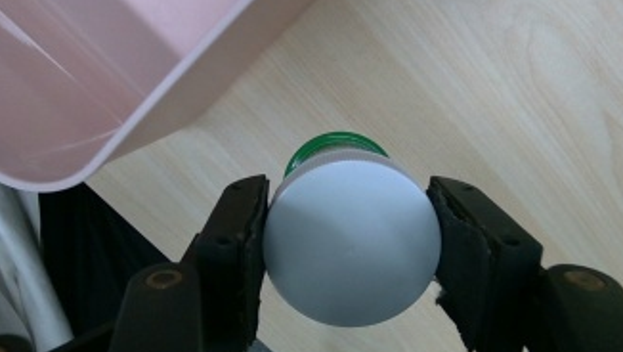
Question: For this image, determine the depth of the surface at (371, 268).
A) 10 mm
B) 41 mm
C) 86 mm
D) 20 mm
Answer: C

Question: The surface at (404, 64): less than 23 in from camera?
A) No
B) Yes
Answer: B

